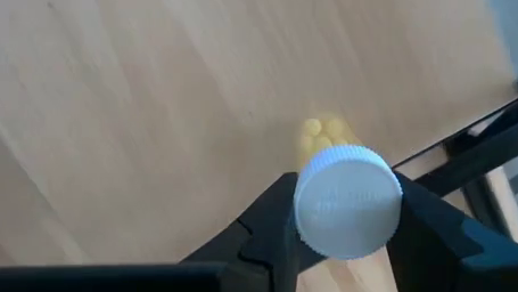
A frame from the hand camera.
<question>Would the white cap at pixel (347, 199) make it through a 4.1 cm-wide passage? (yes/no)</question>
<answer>yes</answer>
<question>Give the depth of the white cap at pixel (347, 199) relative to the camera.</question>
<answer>approximately 8.6 cm</answer>
